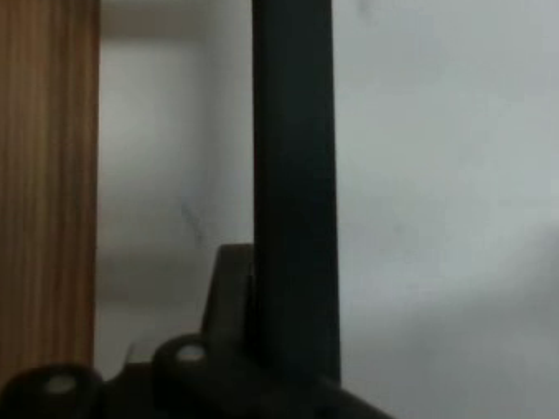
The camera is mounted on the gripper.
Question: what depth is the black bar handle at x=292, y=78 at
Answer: In this image, the depth of the black bar handle at x=292, y=78 is roughly 162 mm.

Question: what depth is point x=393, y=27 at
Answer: In this image, the depth of point x=393, y=27 is roughly 238 mm.

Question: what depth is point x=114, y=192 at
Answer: In this image, the depth of point x=114, y=192 is roughly 237 mm.

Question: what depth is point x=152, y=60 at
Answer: In this image, the depth of point x=152, y=60 is roughly 241 mm.

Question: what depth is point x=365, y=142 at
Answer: In this image, the depth of point x=365, y=142 is roughly 235 mm.

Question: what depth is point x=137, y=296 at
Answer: In this image, the depth of point x=137, y=296 is roughly 233 mm.

